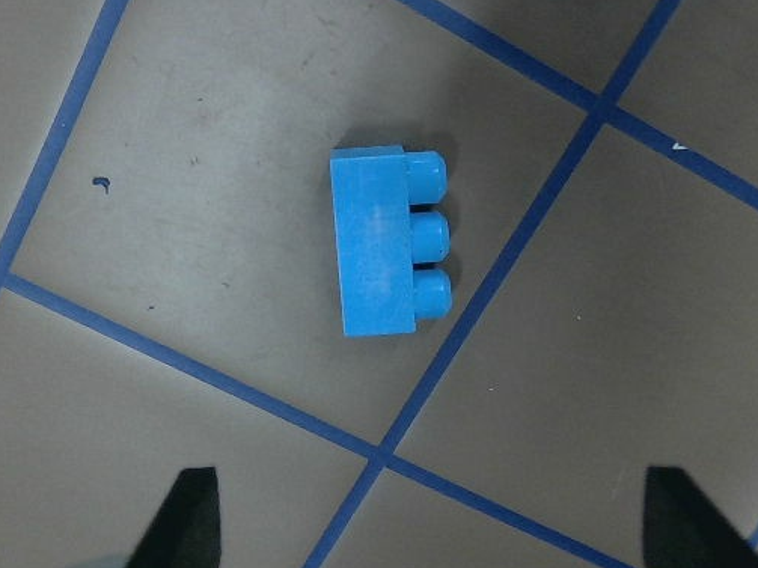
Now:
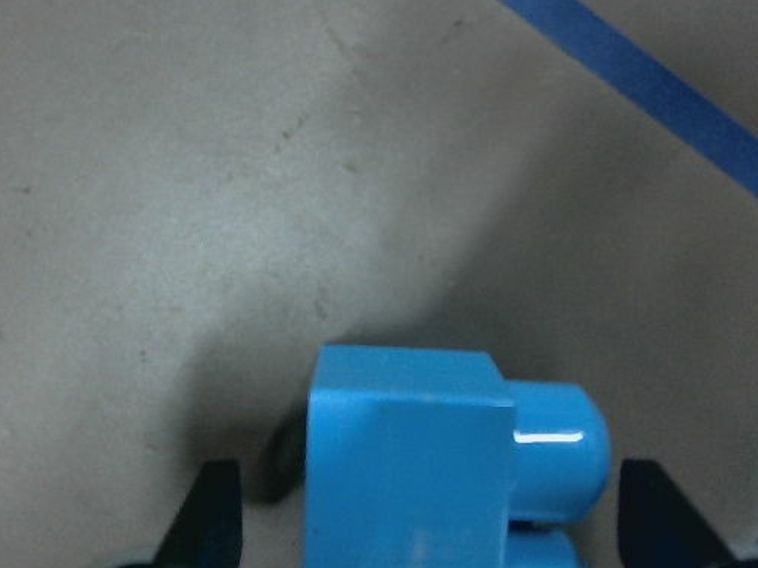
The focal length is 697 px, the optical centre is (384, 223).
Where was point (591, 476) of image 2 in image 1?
[439, 184]
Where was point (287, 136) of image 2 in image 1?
[305, 63]
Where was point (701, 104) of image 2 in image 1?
[478, 28]
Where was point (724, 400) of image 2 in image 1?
[504, 154]
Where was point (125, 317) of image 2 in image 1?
[248, 148]
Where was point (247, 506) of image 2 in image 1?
[309, 222]
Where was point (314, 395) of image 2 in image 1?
[331, 162]
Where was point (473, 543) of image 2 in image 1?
[396, 210]
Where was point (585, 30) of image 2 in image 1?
[425, 2]
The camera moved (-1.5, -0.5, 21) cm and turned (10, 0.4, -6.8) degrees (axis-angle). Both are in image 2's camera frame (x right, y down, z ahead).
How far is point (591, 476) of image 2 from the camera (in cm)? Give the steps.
In image 1: (439, 184)
Lens distortion: small
Without the rotation = (439, 184) rotated by (-10, -0.4, 6.8) degrees = (431, 312)
Disparity in y = 312 - 476 = -164 px
Pixels from centre = 312 - 223 = 89 px
Depth = (focal length * move down - pixels from centre * move ahead) / disparity = (697 * (-0.5) - 89 * 21) / (-164) = (-348.5 - 1869) / (-164) = -2217.5 / (-164) = 13.5 cm
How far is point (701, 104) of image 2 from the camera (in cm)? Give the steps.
In image 1: (478, 28)
Lens distortion: small
Without the rotation = (478, 28) rotated by (-10, -0.4, 6.8) degrees = (485, 166)
Disparity in x = 485 - 701 = -216 px
Pixels from centre = 485 - 384 = 101 px
Depth = (focal length * move right - pixels from centre * move ahead) / disparity = (697 * (-1.5) - 101 * 21) / (-216) = (-1045.5 - 2121) / (-216) = -3166.5 / (-216) = 14.7 cm
